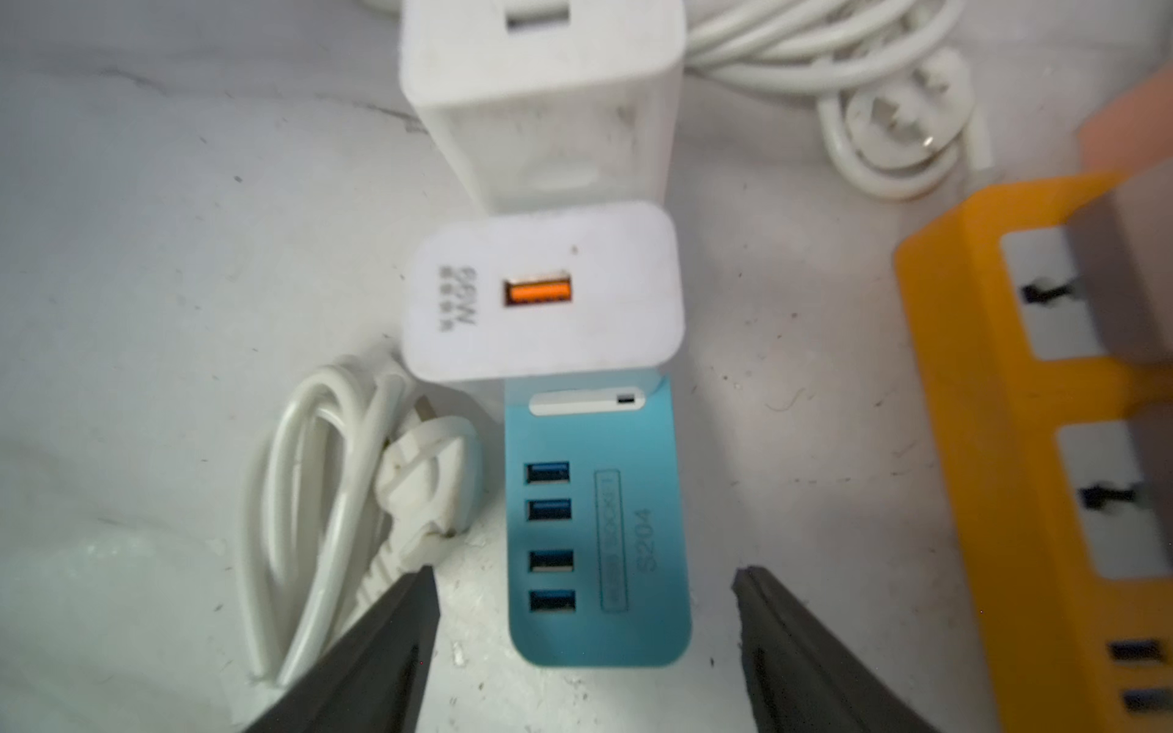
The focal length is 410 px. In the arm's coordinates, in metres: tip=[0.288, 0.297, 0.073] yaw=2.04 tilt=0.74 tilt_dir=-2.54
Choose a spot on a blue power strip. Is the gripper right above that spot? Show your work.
Blue power strip: at (597, 539)
Going straight down, the gripper lands at: (589, 577)
Error right in the image ≈ 0.002 m
Error up in the image ≈ 0.009 m
Image right, in the arm's axes = (cos(yaw), sin(yaw)) = (cos(2.04), sin(2.04)) = (-0.452, 0.892)
Image up, in the arm's axes = (-sin(yaw), cos(yaw)) = (-0.892, -0.452)
Move = error right × image right + error up × image up = 0.002 × (-0.452, 0.892) + 0.009 × (-0.892, -0.452) = (-0.009, -0.002) m
Goal = tip + move = (0.288, 0.297) + (-0.009, -0.002) = (0.279, 0.295) m
Distance to move = √((-0.009)² + (-0.002)²) = 0.009 m
Lined up (within 0.02 m)? 0.009 < 0.02, so yes
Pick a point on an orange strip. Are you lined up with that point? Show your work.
Orange strip: at (1015, 444)
Going straight down, the gripper lands at: (589, 577)
Error right in the image ≈ 0.112 m
Error up in the image ≈ 0.033 m
Image right, in the arm's axes = (cos(yaw), sin(yaw)) = (cos(2.04), sin(2.04)) = (-0.452, 0.892)
Image up, in the arm's axes = (-sin(yaw), cos(yaw)) = (-0.892, -0.452)
Move = error right × image right + error up × image up = 0.112 × (-0.452, 0.892) + 0.033 × (-0.892, -0.452) = (-0.080, 0.085) m
Goal = tip + move = (0.288, 0.297) + (-0.080, 0.085) = (0.208, 0.382) m
Distance to move = √((-0.080)² + 0.085²) = 0.117 m
Lined up (within 0.02 m)? 0.117 ≥ 0.02, so no
